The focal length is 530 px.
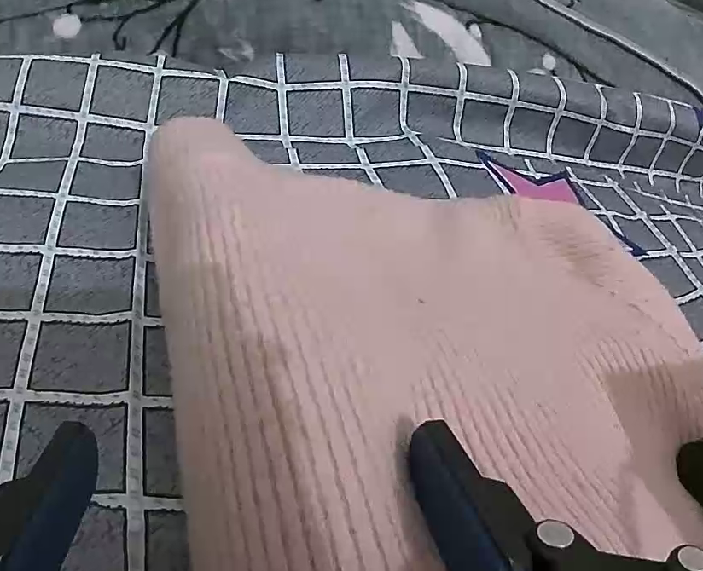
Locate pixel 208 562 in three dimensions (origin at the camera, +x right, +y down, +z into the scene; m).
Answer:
(-0.028, 0.058, 0.096)

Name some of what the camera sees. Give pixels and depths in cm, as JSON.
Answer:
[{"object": "folded pink ribbed knit garment", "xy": [396, 349], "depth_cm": 13.8}]

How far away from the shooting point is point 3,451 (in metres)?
0.13

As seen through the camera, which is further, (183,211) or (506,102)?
(506,102)

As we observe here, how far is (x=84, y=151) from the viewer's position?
26.4 centimetres

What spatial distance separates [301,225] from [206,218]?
0.03 m

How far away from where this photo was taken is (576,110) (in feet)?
1.22

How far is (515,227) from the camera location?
0.22 metres

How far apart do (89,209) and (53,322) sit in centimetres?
7.4

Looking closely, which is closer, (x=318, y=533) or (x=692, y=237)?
(x=318, y=533)

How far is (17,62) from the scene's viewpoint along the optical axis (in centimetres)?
24.8

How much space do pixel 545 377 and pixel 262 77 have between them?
0.868ft

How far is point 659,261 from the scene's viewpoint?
1.042 feet

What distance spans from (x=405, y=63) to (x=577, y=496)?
305 mm

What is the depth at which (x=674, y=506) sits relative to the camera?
0.425 ft

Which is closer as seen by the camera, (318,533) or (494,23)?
(318,533)

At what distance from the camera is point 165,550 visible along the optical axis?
126 mm

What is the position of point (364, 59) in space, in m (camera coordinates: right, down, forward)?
(0.014, -0.154, 0.337)
